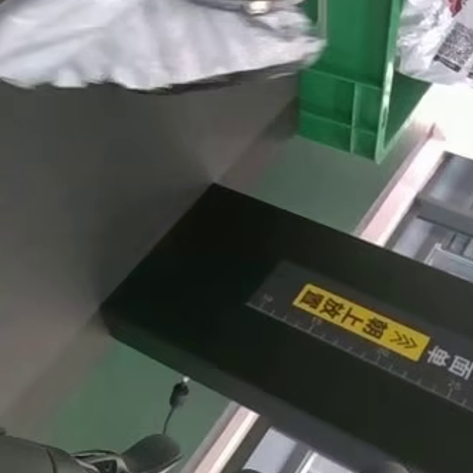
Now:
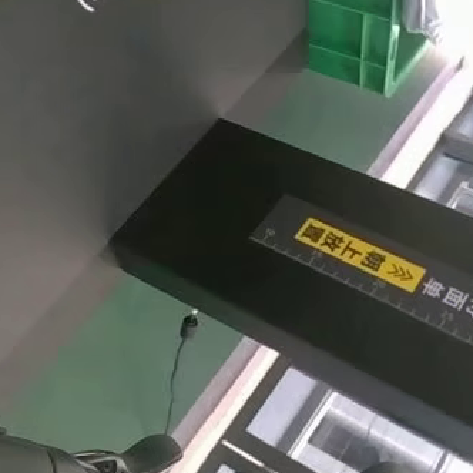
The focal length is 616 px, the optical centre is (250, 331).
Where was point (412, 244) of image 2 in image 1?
[415, 311]
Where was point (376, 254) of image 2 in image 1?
[378, 321]
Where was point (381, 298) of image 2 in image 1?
[385, 367]
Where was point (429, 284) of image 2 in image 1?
[434, 352]
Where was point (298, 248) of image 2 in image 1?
[297, 315]
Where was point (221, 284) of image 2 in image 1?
[218, 352]
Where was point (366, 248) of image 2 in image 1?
[368, 315]
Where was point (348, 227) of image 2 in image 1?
[348, 293]
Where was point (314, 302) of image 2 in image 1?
[315, 372]
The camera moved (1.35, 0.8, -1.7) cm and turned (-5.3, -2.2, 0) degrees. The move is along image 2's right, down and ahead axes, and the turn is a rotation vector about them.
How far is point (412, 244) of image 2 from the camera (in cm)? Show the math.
Same point in image 1: (415, 311)
Lens distortion: small
With the camera's turn undone = (415, 311) rotated by (5.3, 2.2, 0) degrees = (442, 253)
Shift in x = 442 - 412 = 30 px
Pixels from centre = 442 - 250 = 192 px
Depth = (focal length * move right - pixels from centre * move ahead) / shift = (616 * 1.35 - 192 * (-1.7)) / 30 = (831.6 - (-326.4)) / 30 = 1158 / 30 = 38.6 cm
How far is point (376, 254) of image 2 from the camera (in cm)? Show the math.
Same point in image 1: (378, 321)
Lens distortion: small
With the camera's turn undone = (378, 321) rotated by (5.3, 2.2, 0) degrees = (404, 263)
Shift in x = 404 - 376 = 28 px
Pixels from centre = 404 - 250 = 154 px
Depth = (focal length * move right - pixels from centre * move ahead) / shift = (616 * 1.35 - 154 * (-1.7)) / 28 = (831.6 - (-261.8)) / 28 = 1093.4 / 28 = 39.1 cm
